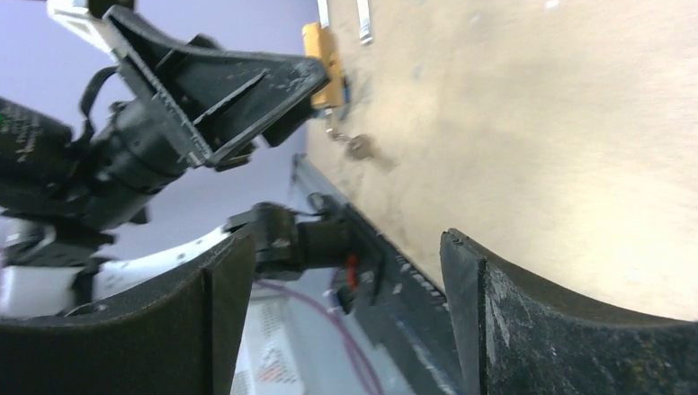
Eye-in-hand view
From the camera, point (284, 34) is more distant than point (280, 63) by 0.454 m.
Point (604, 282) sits 0.210 m from the camera.
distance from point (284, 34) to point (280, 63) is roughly 0.503 m
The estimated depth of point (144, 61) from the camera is 0.215 m.
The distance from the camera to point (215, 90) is 0.222 m.
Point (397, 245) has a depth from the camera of 0.419 m.
